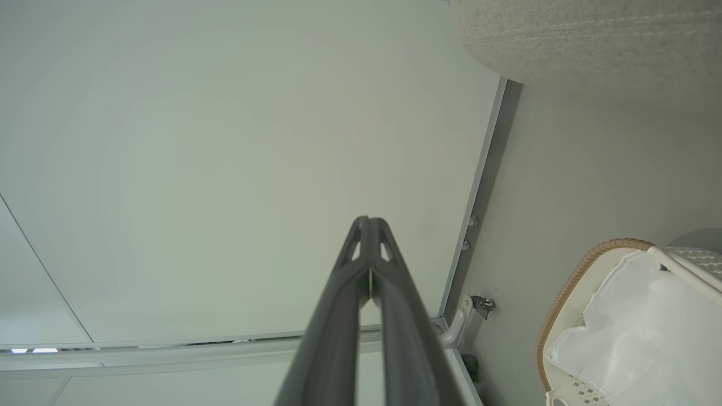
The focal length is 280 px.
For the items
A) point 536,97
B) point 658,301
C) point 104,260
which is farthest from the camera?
point 104,260

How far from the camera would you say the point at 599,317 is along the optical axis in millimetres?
388

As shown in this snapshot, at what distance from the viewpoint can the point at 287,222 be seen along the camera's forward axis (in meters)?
0.74

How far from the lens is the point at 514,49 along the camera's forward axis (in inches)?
9.77

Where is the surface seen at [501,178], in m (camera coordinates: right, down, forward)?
(0.383, -0.063, 0.749)

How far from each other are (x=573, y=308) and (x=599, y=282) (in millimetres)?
56

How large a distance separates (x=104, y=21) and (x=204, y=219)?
0.44 metres

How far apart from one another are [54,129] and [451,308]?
1215 millimetres

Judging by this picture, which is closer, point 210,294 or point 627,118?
point 627,118

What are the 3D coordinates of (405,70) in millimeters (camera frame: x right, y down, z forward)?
(96, -284, 595)

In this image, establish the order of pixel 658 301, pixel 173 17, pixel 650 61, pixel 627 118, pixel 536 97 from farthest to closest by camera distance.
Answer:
pixel 536 97
pixel 173 17
pixel 627 118
pixel 658 301
pixel 650 61

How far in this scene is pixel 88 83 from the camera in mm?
527

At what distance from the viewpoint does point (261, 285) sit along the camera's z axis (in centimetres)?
82.7

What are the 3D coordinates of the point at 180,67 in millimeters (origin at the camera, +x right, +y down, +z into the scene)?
(-361, -268, 541)

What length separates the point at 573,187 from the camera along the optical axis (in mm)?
532

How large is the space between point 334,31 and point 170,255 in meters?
0.70

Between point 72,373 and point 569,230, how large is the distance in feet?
4.32

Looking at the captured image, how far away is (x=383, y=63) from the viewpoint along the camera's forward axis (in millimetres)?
585

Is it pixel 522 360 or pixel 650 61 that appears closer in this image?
pixel 650 61

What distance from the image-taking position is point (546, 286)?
1.971ft

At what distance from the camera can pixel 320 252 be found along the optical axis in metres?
0.80

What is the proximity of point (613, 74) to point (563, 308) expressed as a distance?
351mm

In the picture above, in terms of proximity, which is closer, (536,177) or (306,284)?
(536,177)
